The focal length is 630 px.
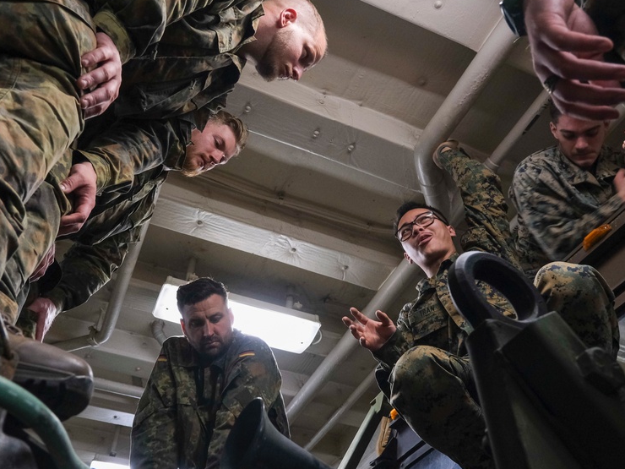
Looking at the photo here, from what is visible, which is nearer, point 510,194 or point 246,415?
point 246,415

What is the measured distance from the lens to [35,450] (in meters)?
0.84

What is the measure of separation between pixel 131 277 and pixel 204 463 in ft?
7.30

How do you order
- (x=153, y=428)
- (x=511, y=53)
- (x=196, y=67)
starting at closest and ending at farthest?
(x=196, y=67)
(x=153, y=428)
(x=511, y=53)

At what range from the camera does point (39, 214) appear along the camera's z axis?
4.30 ft

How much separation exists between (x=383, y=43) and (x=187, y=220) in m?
1.70

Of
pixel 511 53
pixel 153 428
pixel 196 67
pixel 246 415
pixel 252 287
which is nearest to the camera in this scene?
pixel 246 415

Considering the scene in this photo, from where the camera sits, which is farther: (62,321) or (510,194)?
(62,321)

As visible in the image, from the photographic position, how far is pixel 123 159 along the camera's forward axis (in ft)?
6.78

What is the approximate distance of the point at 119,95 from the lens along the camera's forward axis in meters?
2.04

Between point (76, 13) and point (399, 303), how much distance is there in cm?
374

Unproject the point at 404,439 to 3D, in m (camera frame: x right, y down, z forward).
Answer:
(0.43, 0.95, 2.94)

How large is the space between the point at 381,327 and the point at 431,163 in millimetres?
1300

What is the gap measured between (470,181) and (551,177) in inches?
17.0

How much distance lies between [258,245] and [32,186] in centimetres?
321

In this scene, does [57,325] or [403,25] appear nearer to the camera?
[403,25]

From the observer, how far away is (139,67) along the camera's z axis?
6.40ft

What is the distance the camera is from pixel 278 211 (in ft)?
14.2

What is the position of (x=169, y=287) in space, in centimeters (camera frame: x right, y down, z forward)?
(-91, 34, 394)

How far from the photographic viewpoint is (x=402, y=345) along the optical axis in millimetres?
2748

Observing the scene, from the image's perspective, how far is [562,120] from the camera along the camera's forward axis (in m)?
2.94

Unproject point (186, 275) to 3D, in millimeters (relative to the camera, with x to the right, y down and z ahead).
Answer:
(-938, 307, 4622)

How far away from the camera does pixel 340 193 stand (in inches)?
169
